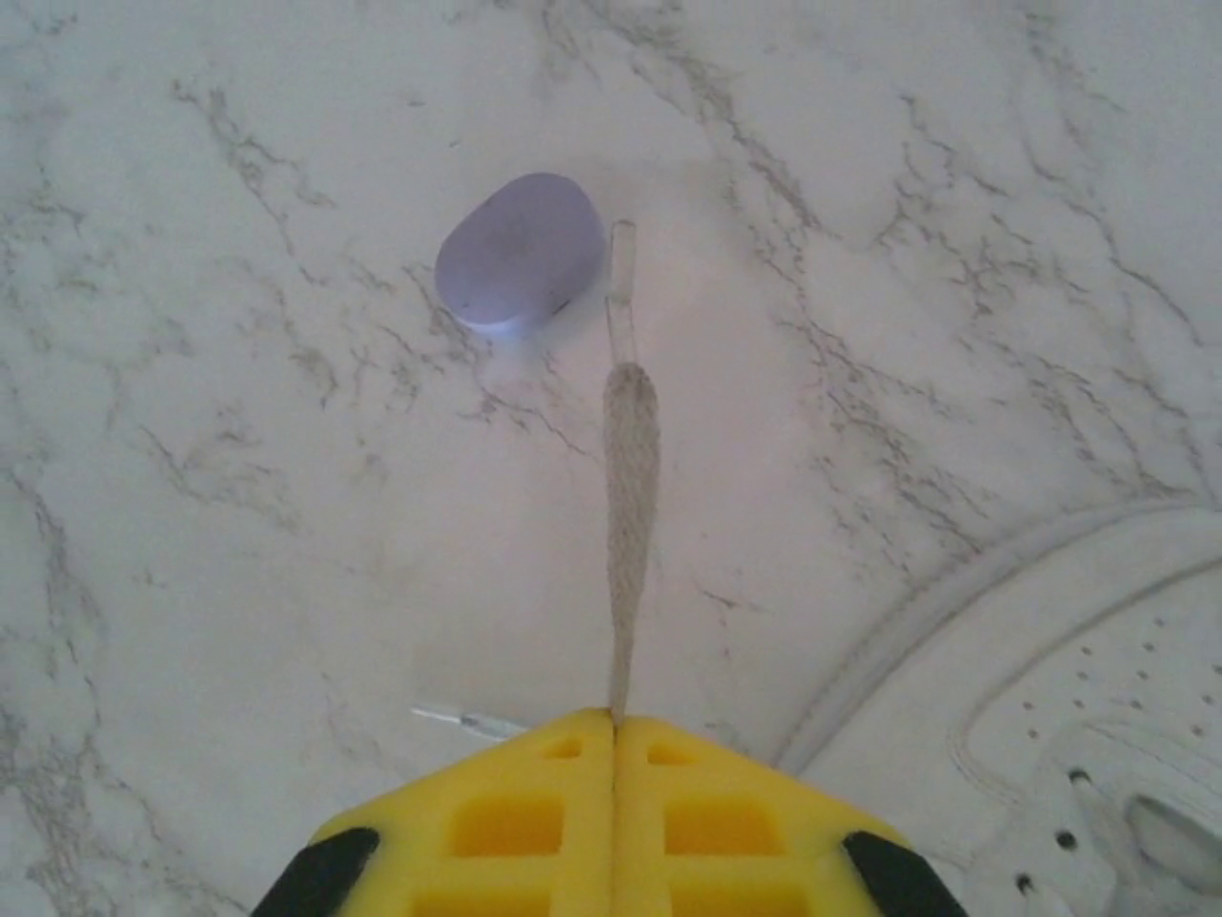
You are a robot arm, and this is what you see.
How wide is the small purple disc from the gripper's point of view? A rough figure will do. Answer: 0.06 m
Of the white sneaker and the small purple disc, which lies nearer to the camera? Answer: The white sneaker
